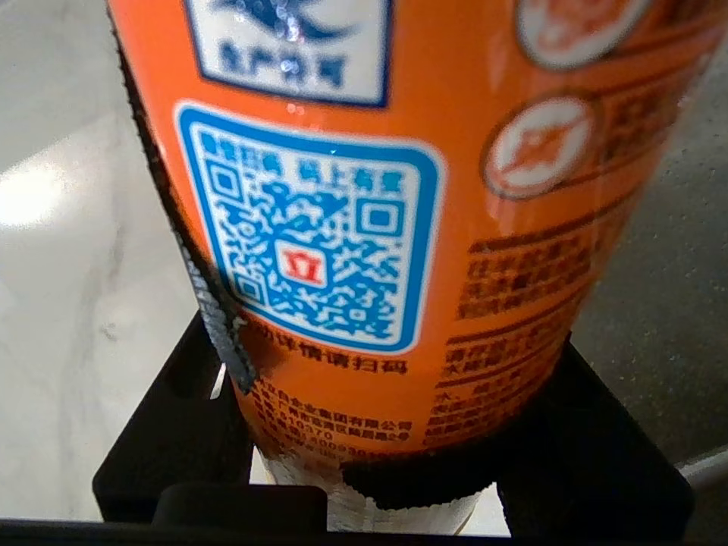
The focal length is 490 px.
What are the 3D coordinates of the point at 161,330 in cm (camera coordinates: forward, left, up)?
(35.9, 15.2, -4.3)

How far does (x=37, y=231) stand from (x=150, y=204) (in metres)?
0.080

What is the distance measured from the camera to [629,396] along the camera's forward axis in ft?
1.390

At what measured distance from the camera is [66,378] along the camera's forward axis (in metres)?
0.352

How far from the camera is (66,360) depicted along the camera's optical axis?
349 mm

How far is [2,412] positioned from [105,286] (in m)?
0.130

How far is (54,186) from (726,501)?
56.4 cm

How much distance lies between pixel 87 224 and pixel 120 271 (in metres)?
0.040

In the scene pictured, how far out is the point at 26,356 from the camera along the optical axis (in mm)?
343

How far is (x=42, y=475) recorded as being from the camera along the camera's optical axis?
0.365 meters

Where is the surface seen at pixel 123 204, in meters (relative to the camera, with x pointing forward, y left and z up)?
(0.336, 0.170, 0.049)

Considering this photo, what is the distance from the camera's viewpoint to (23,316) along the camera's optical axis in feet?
1.103

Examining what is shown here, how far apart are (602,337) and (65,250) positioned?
41.8 centimetres

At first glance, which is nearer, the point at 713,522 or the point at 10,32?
the point at 10,32

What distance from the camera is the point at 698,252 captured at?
1.322 ft

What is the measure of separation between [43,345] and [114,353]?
5.0 centimetres

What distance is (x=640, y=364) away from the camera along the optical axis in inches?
16.52

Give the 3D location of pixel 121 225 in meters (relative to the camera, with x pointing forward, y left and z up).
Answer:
(0.338, 0.173, 0.034)

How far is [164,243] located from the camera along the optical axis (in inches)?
13.68
